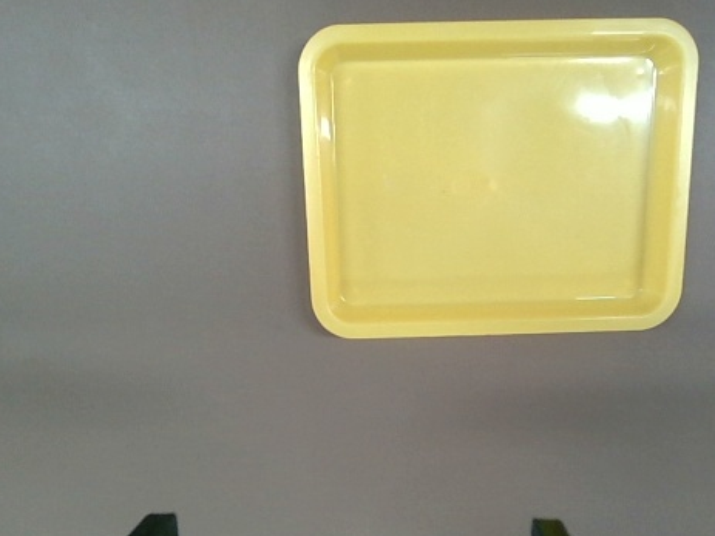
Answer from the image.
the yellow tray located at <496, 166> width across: 333 millimeters
